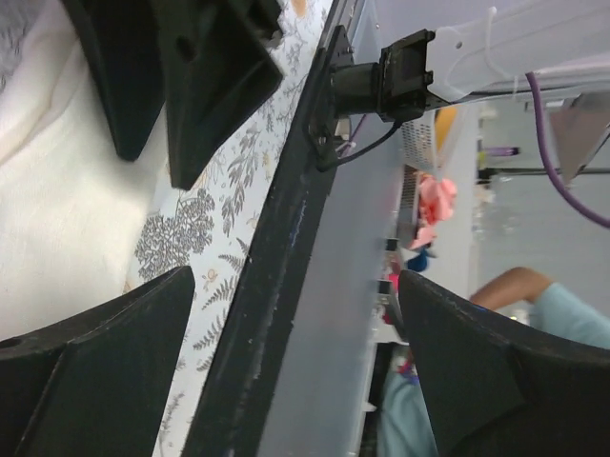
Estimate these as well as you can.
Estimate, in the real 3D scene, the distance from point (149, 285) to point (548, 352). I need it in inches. They're about 4.2 in apart.
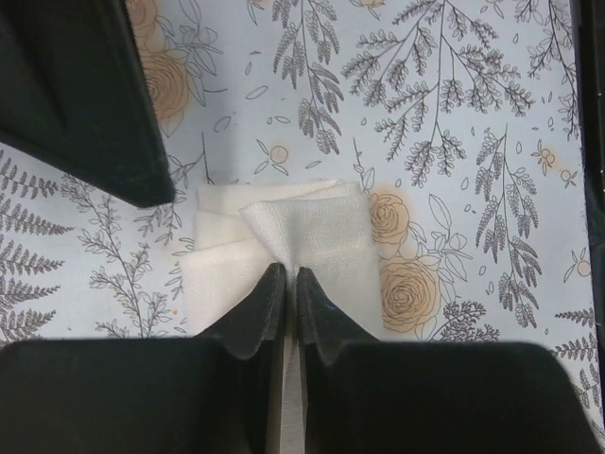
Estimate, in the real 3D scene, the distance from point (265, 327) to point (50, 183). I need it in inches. They're about 6.4 in apart.
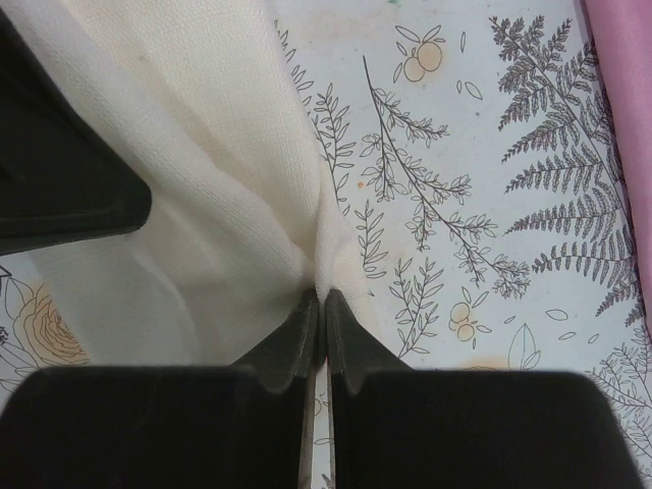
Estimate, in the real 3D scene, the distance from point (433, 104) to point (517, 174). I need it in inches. They're about 1.8 in apart.
